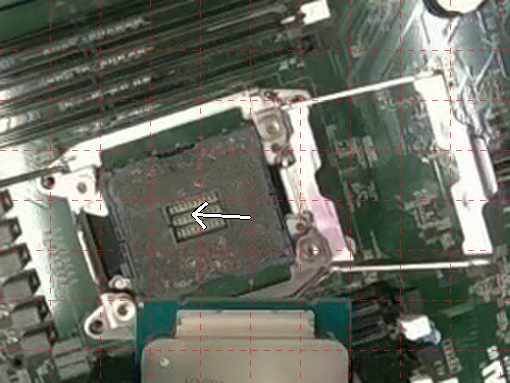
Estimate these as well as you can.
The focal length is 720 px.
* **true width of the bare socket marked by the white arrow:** 0.06 meters
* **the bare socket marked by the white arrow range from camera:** 0.26 meters
